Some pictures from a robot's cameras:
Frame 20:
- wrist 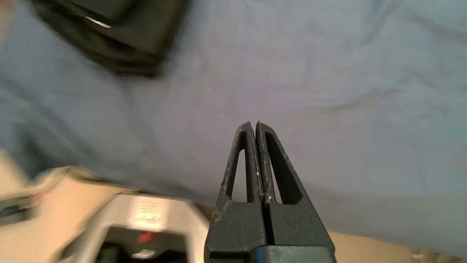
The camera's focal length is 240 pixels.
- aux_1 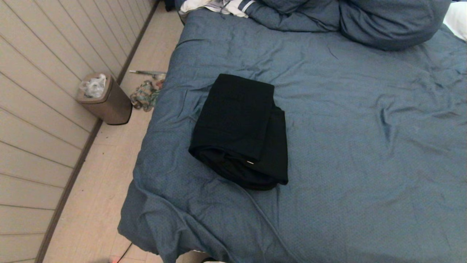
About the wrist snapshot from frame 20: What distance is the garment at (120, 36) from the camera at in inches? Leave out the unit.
15.6

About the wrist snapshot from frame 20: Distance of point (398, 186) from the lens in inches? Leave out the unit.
15.4

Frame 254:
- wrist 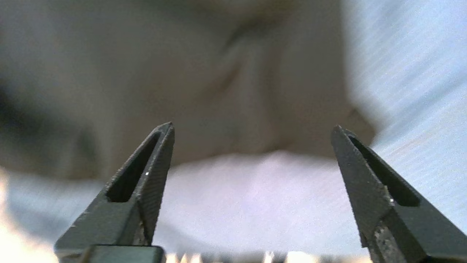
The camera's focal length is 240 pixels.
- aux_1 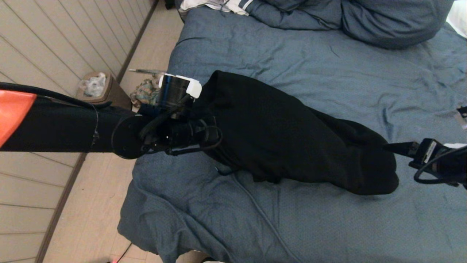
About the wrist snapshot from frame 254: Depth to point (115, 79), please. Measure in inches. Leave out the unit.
8.9

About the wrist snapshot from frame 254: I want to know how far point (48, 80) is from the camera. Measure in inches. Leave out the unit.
8.9

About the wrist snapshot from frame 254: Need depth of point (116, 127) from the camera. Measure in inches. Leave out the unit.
9.3

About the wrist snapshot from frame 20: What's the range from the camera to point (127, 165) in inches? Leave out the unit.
18.0

